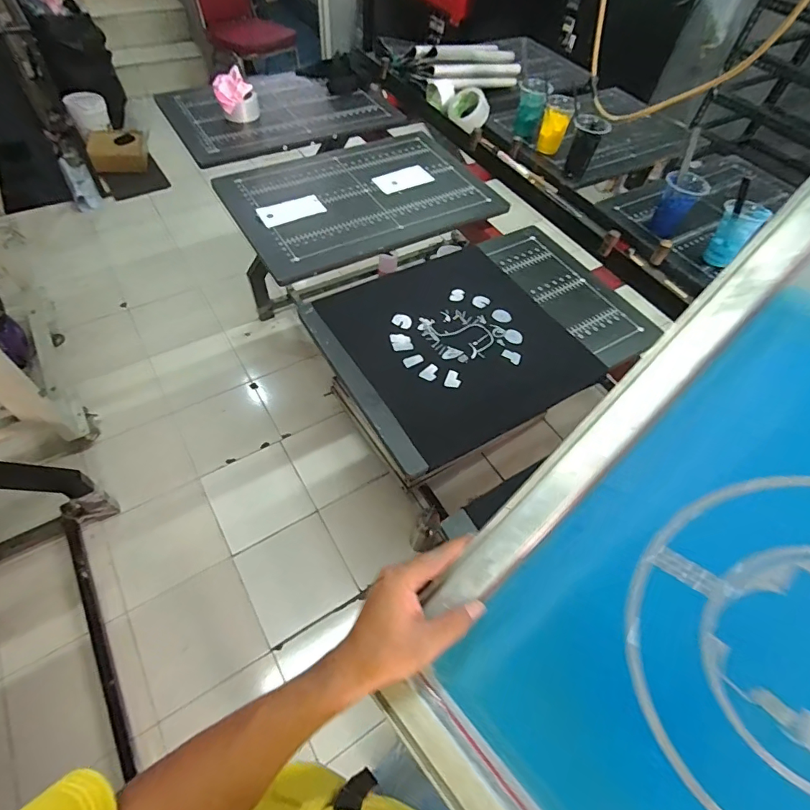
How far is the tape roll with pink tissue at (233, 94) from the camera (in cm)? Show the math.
Endpoints: (224, 73), (249, 123)
Physical span ≈ 14.8 cm
Apparent span = √((249 − 224)² + (123 − 73)²) = 56 px
Focal length ≈ 450 px
Distance = focal length × physical span / apparent span = 450 × 14.8 / 56 = 118.9 cm
